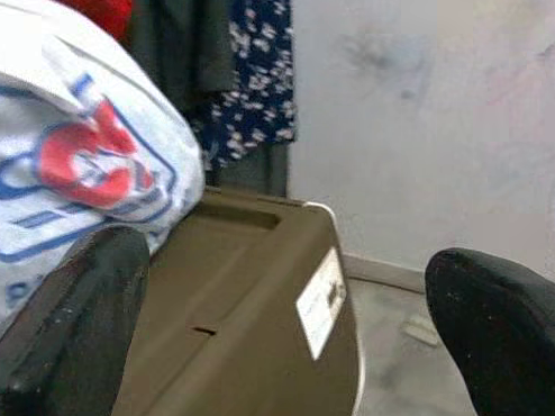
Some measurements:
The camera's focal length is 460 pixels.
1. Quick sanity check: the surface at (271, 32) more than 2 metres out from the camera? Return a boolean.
False
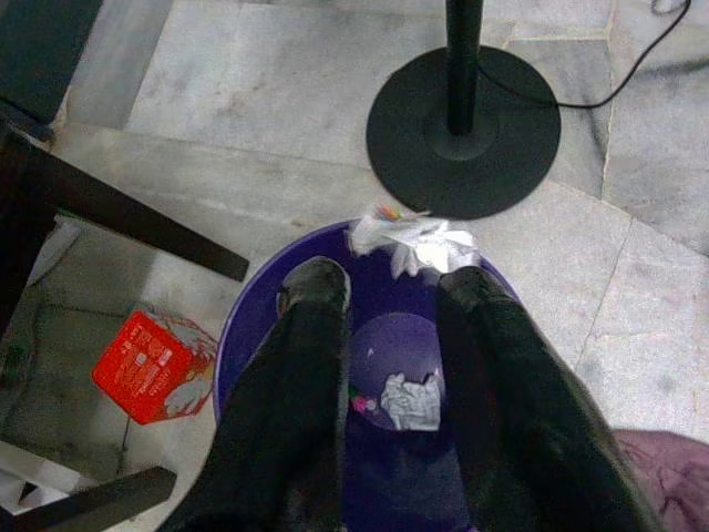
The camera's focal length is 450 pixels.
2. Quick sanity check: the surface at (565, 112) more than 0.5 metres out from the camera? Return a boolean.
True
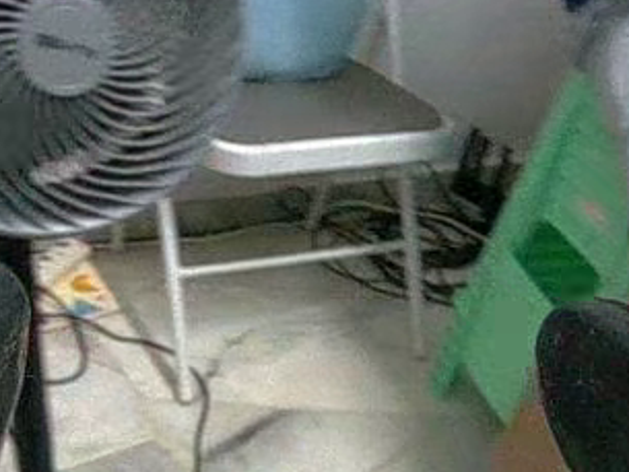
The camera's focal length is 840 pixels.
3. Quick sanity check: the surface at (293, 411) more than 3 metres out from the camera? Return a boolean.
False
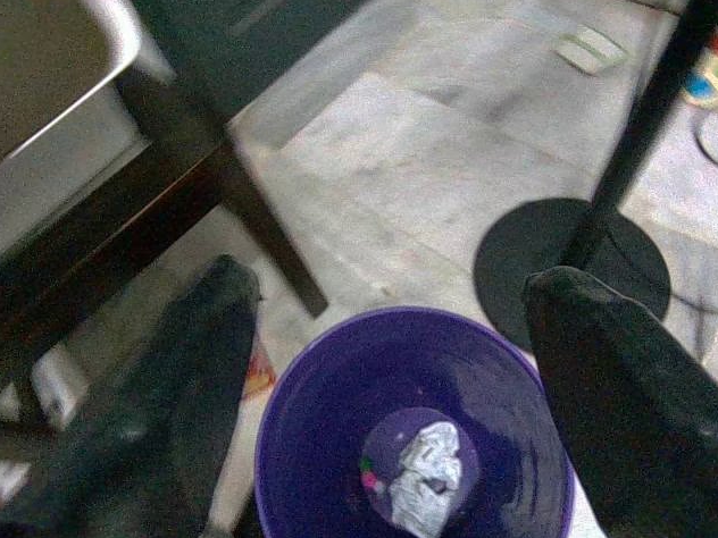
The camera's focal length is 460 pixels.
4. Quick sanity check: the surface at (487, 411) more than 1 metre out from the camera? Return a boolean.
False
